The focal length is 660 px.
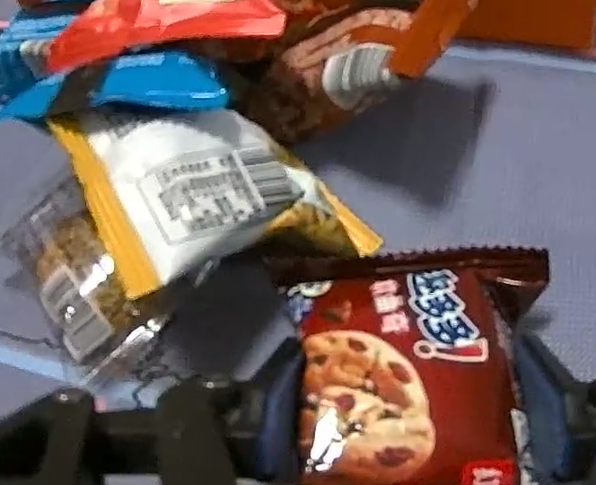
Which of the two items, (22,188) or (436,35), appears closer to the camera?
(436,35)

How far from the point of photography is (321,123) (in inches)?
8.62

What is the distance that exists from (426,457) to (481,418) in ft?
0.043

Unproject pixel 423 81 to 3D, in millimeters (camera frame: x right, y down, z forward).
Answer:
(47, -61, 246)

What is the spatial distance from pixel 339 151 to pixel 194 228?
3.29 inches

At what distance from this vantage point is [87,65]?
19.5 centimetres

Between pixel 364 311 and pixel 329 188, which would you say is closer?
pixel 364 311

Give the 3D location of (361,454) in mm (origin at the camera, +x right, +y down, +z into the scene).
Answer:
(11, 39, 119)

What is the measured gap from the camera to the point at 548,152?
213 mm

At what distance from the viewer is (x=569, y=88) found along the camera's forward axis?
0.233 meters

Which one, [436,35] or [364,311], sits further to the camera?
[436,35]

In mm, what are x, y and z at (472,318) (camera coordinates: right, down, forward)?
(35, 16, 133)

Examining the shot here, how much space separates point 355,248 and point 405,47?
0.059 metres

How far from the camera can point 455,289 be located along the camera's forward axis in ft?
0.452

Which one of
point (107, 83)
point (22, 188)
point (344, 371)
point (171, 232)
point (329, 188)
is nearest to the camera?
point (344, 371)

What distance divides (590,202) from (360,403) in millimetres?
116

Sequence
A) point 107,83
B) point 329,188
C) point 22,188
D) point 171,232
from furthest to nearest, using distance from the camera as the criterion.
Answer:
point 22,188 > point 329,188 > point 107,83 > point 171,232

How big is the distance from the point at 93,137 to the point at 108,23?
54 millimetres

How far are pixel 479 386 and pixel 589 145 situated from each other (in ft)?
0.414

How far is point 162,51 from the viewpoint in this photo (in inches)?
7.74

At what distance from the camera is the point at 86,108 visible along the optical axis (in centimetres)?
18.0

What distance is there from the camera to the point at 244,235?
6.77 inches

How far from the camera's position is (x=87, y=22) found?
0.212 metres
